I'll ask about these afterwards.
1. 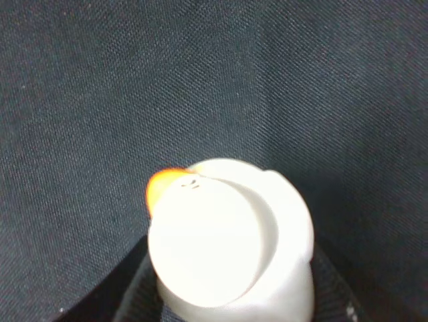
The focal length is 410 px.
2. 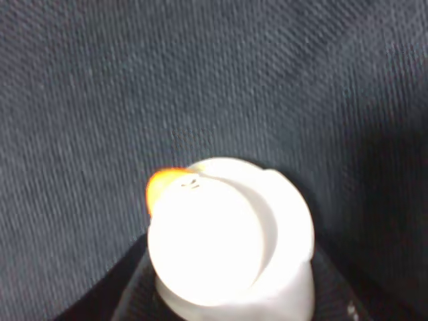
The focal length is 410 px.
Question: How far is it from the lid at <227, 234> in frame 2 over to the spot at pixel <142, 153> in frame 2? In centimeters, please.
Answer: ~4.2 centimetres.

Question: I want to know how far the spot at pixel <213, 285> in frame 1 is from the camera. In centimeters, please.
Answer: ~8.7 centimetres.

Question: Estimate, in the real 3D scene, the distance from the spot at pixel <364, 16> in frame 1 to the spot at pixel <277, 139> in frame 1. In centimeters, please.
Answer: ~8.6 centimetres.

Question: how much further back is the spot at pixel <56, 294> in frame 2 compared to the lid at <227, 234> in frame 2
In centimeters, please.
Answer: ~3.4 centimetres.

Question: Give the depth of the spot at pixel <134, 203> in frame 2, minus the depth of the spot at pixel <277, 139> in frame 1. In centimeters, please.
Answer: -12.2 centimetres.

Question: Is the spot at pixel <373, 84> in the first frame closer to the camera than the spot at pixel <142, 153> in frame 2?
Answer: No.

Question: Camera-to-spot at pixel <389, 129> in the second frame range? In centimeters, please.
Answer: ~11.6 centimetres.

